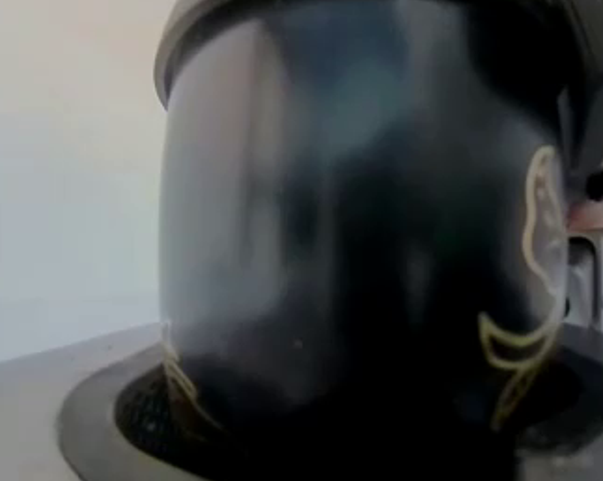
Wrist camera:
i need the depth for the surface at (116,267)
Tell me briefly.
Looks like 81.9 centimetres.

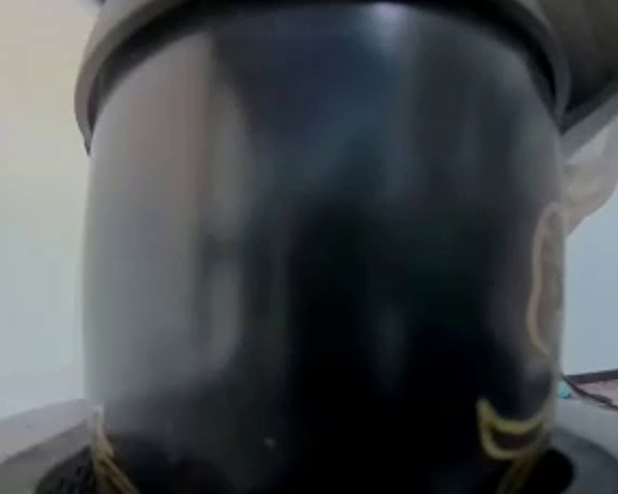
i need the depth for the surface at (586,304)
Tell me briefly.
Looks like 141.1 centimetres.

